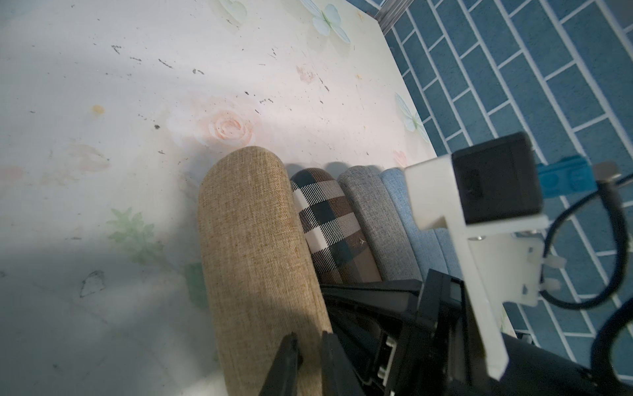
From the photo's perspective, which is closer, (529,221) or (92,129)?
(529,221)

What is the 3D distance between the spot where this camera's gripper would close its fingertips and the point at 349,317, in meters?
0.06

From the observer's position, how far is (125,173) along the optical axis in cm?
14.3

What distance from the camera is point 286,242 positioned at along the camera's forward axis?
0.10m

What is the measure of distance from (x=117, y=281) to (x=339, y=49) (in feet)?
1.33

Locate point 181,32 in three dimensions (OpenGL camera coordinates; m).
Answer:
(-0.116, 0.152, -0.200)

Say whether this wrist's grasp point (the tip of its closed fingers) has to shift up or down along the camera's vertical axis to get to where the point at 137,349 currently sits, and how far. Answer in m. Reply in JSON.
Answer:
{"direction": "down", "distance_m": 0.020}

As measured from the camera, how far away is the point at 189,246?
151 mm

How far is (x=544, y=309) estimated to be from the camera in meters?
0.42

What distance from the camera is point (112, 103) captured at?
0.497ft

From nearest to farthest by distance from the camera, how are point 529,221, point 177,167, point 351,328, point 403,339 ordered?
point 529,221 → point 403,339 → point 351,328 → point 177,167

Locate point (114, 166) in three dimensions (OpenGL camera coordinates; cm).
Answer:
(-12.4, 2.7, -14.1)

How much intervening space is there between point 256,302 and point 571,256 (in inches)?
22.22

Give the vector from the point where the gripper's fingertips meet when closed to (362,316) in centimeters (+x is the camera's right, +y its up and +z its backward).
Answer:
(3.2, -0.8, -3.8)

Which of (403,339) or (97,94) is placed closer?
(403,339)

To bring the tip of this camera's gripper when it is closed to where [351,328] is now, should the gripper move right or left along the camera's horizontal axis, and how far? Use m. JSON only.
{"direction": "right", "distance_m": 0.026}

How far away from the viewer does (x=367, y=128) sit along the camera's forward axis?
1.106 feet

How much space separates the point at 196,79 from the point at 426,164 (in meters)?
0.20

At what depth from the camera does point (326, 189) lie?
0.19m

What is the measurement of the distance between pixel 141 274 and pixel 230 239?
70mm

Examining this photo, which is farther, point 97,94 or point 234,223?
point 97,94

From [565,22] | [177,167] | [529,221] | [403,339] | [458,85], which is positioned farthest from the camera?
[458,85]

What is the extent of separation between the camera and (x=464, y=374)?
92 mm

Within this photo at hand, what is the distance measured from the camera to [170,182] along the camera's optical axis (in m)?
0.16

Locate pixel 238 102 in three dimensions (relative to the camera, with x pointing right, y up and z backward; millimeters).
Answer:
(-68, 98, -213)

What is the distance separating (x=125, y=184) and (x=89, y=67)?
0.269 feet

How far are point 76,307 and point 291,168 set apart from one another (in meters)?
0.17
